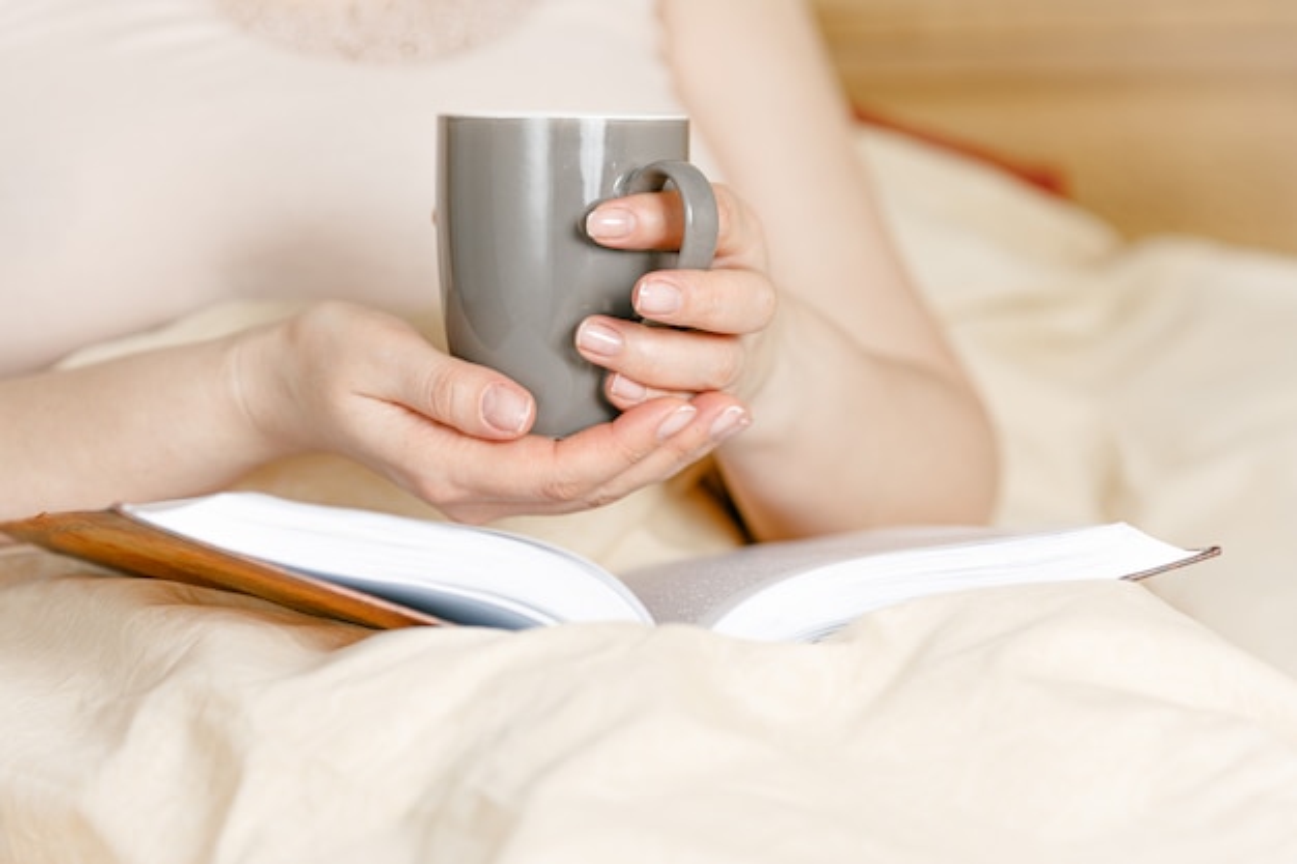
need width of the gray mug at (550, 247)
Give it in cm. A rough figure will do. 9 cm wide.
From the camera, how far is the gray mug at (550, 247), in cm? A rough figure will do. I'd say 86 cm.
